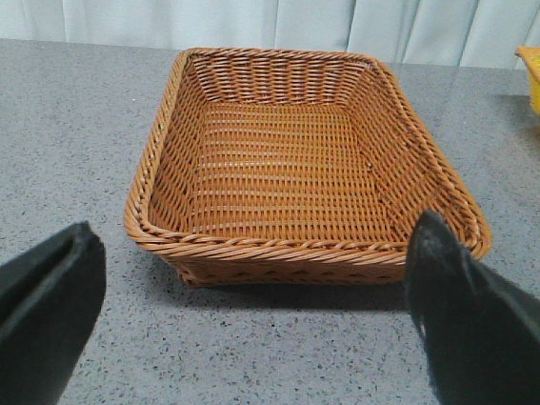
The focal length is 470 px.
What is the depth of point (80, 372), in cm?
27.7
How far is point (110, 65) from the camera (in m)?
0.66
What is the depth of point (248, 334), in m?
0.31
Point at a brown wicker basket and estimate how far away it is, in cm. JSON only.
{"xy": [157, 155], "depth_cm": 35.7}
